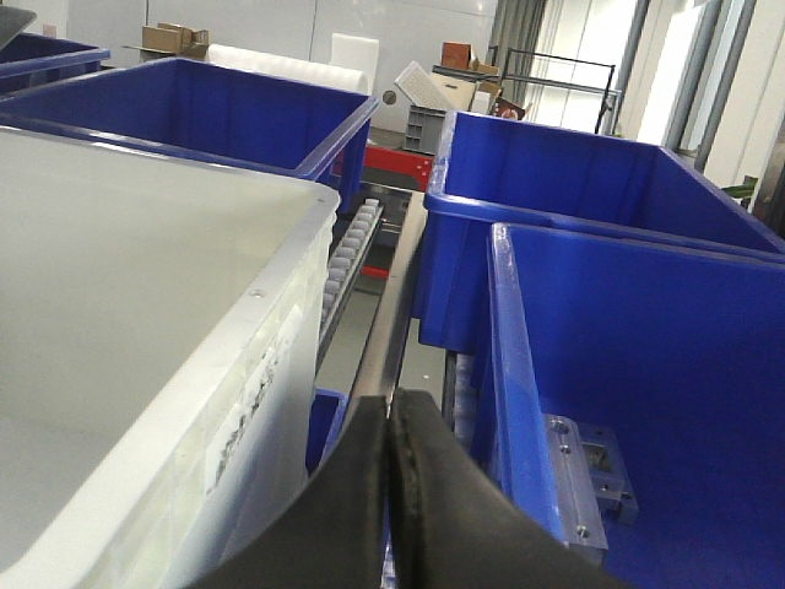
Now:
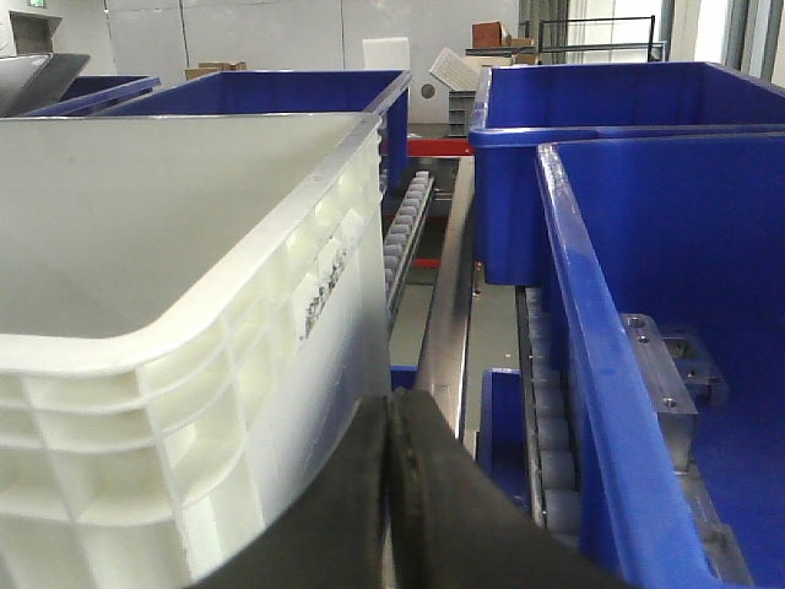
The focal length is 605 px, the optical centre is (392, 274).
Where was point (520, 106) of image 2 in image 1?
[479, 157]
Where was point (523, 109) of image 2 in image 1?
[480, 162]
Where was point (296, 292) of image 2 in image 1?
[212, 442]
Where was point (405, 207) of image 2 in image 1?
[349, 239]
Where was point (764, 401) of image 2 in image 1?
[668, 524]
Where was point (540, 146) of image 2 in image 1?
[494, 227]
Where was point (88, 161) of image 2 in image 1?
[6, 179]
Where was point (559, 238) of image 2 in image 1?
[503, 366]
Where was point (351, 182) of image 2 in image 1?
[296, 281]
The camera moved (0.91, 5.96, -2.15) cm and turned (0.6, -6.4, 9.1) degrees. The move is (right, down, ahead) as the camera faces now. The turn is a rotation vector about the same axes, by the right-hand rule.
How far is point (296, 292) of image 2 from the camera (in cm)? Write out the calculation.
Same point in image 1: (212, 442)
Lens distortion: small
Without the rotation = (212, 442) rotated by (-0.6, 6.4, -9.1) degrees = (311, 465)
Parallax in y = 465 - 292 = 173 px
Pixels from centre = 465 - 274 = 191 px
Depth = (focal length · move down - pixels from centre · move ahead) / parallax = (605 · 5.96 - 191 · (-2.15)) / 173 = (3605.8 - (-410.65)) / 173 = 4016.45 / 173 = 23.2 cm
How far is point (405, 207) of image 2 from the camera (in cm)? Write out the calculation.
Same point in image 1: (349, 239)
Lens distortion: small
Without the rotation = (349, 239) rotated by (-0.6, 6.4, -9.1) degrees = (412, 247)
Parallax in y = 247 - 207 = 40 px
Pixels from centre = 247 - 274 = -27 px
Depth = (focal length · move down - pixels from centre · move ahead) / parallax = (605 · 5.96 - (-27) · (-2.15)) / 40 = (3605.8 - 58.05) / 40 = 3547.75 / 40 = 88.7 cm
